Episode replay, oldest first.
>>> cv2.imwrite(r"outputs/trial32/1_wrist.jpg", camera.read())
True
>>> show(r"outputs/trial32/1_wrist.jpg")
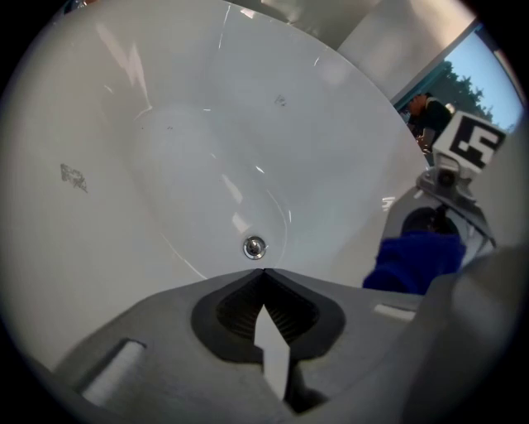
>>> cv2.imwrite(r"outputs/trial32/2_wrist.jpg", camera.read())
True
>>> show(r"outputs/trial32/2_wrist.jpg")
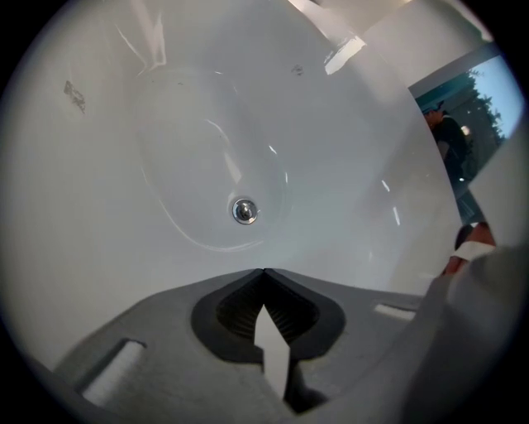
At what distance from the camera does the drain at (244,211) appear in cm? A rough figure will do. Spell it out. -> thirty-two centimetres
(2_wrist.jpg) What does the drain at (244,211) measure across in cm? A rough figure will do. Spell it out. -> seven centimetres
